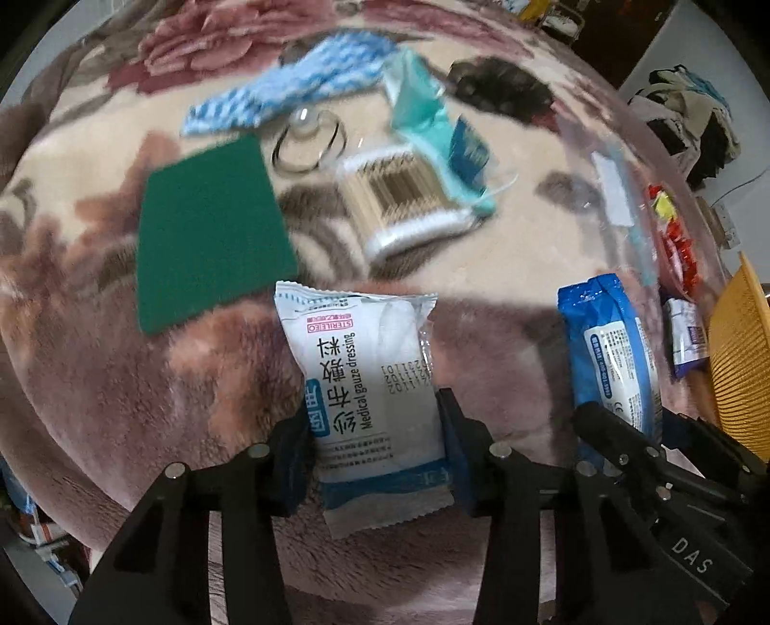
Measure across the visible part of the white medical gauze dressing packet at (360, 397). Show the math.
True size ~ 4.4 cm
Endpoints: (307, 410), (431, 381)
Apparent size = sqrt((431 - 307)**2 + (410 - 381)**2) = 127 px
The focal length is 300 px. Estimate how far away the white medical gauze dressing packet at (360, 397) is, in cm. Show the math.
Depth = focal length * true size / apparent size = 300 * 4.4 / 127 = 10.4 cm
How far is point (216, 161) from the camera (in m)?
0.175
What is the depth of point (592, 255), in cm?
19.2
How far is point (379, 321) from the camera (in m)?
0.106
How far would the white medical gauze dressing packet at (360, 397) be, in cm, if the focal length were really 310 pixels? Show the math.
Depth = focal length * true size / apparent size = 310 * 4.4 / 127 = 10.7 cm
